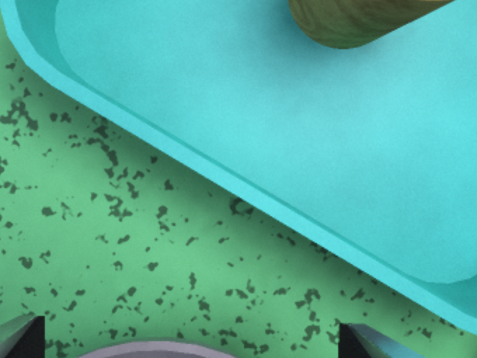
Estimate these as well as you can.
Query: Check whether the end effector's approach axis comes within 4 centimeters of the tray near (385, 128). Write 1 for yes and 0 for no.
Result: 0
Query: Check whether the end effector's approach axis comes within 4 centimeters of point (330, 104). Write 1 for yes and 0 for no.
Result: 0
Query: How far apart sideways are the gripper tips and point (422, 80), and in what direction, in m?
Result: 0.085 meters right, roughly.
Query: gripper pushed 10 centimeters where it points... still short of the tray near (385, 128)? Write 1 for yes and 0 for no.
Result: 0
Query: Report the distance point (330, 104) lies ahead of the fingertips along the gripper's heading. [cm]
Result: Roughly 5.5 centimeters ahead of the tips.
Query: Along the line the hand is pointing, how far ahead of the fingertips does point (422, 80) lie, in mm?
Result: Roughly 55 millimeters.
